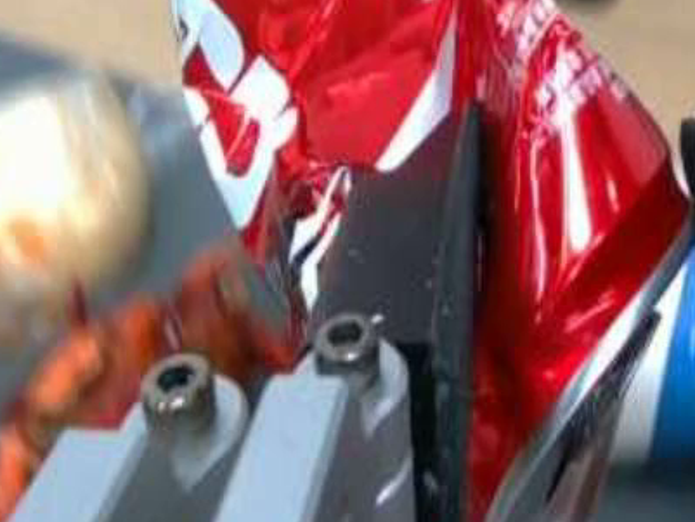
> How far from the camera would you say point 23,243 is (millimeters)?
~382 millimeters
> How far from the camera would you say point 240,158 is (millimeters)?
~149 millimeters
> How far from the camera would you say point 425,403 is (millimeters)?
~90 millimeters
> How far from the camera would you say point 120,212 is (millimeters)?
~388 millimeters
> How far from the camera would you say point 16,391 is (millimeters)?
~392 millimeters
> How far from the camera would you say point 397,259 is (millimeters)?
~100 millimeters
